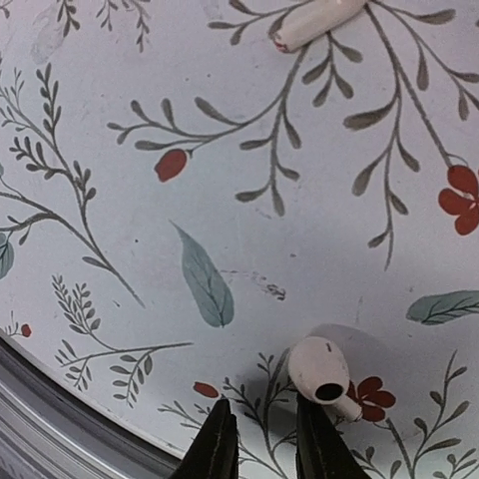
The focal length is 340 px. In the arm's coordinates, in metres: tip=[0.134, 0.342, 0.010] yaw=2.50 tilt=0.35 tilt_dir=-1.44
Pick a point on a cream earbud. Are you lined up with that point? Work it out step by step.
Cream earbud: pixel (316, 364)
Where the gripper would land: (268, 405)
Offset right in the picture: about 0.015 m
Offset up in the picture: about 0.021 m
Picture right, in the arm's axes = (cos(yaw), sin(yaw)) = (cos(2.50), sin(2.50)) = (-0.801, 0.598)
Picture up, in the arm's axes = (-sin(yaw), cos(yaw)) = (-0.598, -0.801)
Move = offset right * picture right + offset up * picture up = 0.015 * (-0.801, 0.598) + 0.021 * (-0.598, -0.801) = (-0.025, -0.008) m
Goal = tip + move = (0.134, 0.342) + (-0.025, -0.008) = (0.109, 0.334) m
Distance to move = sqrt((-0.025)^2 + (-0.008)^2) = 0.026 m
Lined up (within 0.02 m)? 0.026 >= 0.02, so no
